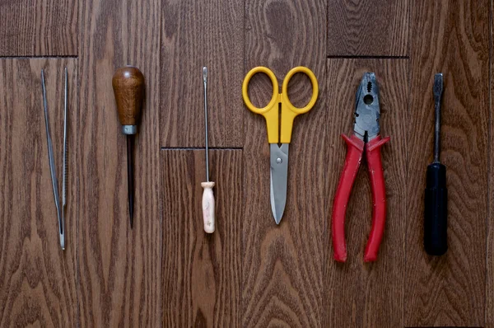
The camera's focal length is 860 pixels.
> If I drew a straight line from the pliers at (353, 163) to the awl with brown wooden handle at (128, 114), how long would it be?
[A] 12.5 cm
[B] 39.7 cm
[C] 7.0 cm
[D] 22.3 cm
D
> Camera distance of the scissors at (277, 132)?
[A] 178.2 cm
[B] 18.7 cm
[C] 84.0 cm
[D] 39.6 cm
C
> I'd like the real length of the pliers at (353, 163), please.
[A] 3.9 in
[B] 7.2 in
B
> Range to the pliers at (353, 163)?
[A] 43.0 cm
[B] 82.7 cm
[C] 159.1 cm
B
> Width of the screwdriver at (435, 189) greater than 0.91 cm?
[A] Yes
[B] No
A
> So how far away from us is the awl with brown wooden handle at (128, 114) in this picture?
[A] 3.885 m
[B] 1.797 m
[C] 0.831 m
C
